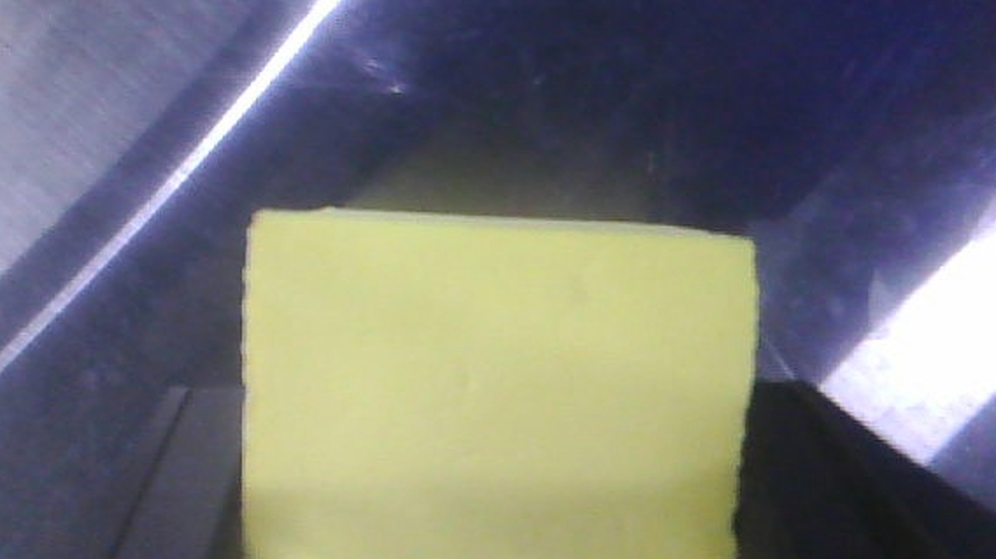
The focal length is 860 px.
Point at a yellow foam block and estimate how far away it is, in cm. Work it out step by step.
Pixel: (490, 412)
Endpoints: (242, 433), (742, 436)
Span in the image = √((742 - 242)² + (436 - 433)²) = 500 px
True span ≈ 5.3 cm
Distance from the camera = focal length · true span / span in the image = 860 · 5.3 / 500 = 9.1 cm
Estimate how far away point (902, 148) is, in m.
0.170
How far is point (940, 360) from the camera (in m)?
0.170
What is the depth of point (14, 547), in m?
0.160
